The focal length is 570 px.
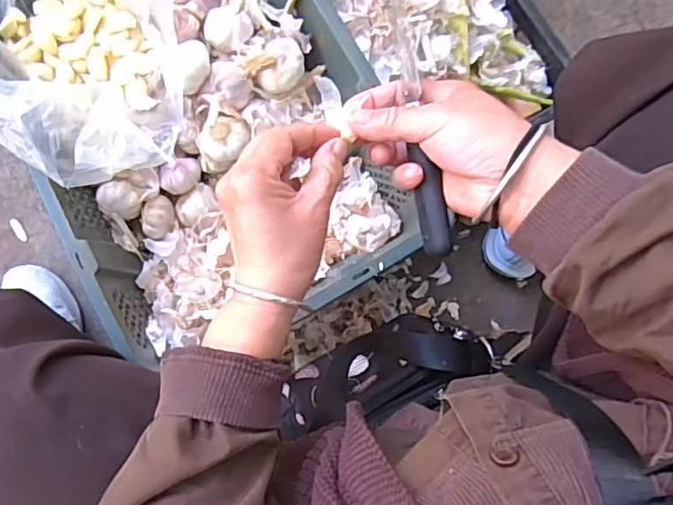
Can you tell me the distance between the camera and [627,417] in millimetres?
336

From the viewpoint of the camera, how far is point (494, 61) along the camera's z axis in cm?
74.4

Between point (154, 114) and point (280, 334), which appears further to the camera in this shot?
point (154, 114)

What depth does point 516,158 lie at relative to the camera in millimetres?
331

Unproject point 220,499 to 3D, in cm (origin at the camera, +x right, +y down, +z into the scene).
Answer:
(-6.6, 13.9, 30.9)

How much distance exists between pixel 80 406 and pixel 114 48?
399mm

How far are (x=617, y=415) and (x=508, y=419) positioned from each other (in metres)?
0.062

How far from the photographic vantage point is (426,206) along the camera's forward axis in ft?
1.232

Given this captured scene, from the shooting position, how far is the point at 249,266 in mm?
337

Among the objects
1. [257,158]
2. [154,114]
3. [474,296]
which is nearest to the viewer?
[257,158]

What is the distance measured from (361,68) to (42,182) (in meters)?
0.337

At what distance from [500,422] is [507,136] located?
0.514 feet

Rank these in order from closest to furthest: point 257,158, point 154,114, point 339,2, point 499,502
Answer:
1. point 499,502
2. point 257,158
3. point 154,114
4. point 339,2

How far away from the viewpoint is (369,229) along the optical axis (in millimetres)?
628

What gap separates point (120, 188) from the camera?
612 millimetres

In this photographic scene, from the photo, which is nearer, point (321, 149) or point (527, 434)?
point (527, 434)

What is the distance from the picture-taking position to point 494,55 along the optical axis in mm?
741

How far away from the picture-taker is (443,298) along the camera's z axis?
2.723ft

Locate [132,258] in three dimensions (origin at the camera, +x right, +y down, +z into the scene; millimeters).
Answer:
(-234, 7, 619)

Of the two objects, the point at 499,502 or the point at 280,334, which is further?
the point at 280,334

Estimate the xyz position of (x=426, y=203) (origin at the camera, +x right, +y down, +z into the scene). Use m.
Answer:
(0.055, -0.030, 0.376)

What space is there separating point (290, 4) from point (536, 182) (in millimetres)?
402

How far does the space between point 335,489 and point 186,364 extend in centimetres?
11.1
